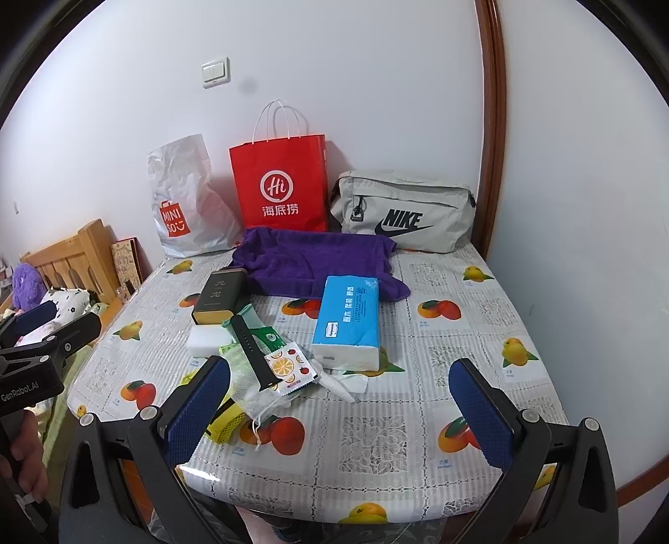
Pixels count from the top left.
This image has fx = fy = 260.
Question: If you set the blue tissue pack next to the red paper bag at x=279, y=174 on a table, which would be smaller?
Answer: The blue tissue pack

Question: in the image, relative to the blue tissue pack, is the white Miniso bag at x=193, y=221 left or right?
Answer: Left

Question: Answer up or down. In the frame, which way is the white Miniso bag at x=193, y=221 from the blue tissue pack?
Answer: Up

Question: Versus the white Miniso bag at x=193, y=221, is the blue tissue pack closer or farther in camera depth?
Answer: Closer

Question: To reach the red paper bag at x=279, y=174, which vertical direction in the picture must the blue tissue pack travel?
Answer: Up

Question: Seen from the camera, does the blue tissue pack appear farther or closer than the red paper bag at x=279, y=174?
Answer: Closer

